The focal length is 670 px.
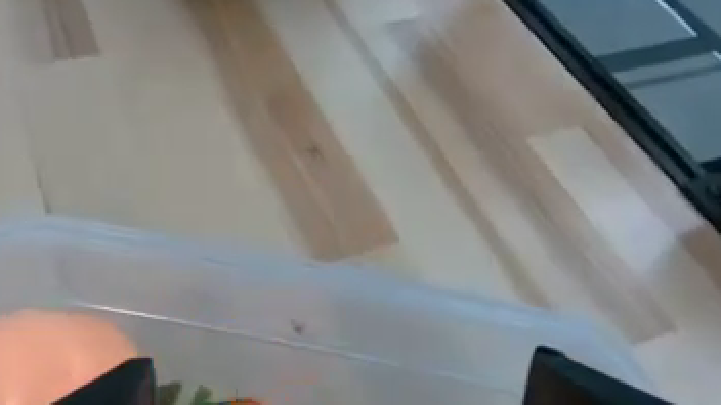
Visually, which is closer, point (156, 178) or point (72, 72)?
point (156, 178)

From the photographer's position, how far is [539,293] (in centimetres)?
27.5

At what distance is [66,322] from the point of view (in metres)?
0.149

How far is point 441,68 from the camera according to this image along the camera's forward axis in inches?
14.23

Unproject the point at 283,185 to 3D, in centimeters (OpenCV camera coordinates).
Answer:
(-3.4, -0.7, 28.8)

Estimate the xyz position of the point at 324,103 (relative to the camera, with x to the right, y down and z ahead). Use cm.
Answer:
(-1.8, -4.7, 32.7)

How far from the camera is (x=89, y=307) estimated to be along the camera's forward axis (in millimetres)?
232

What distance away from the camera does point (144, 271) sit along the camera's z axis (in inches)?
9.71

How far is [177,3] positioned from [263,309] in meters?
0.198

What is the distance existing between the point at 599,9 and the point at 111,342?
2.193 meters

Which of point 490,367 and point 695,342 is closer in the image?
point 490,367

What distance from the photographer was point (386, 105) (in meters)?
0.335

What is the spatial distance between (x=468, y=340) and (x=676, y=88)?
5.921 ft

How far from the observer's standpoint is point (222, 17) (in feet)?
1.178

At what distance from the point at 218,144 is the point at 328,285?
0.286 ft

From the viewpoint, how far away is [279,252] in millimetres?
266

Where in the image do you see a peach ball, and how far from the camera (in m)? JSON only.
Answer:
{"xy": [13, 381], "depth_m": 0.130}

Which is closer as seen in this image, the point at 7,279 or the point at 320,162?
the point at 7,279
